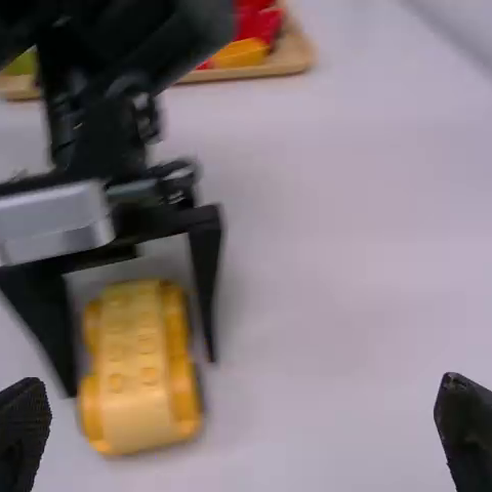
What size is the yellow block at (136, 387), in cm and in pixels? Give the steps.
Real size ≈ 8.8 cm
Edges: (121, 284), (146, 448)
Apparent size = √((146 - 121)² + (448 - 284)²) = 166 px
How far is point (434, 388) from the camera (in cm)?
22.6
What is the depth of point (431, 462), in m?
0.20
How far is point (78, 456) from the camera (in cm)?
20.7
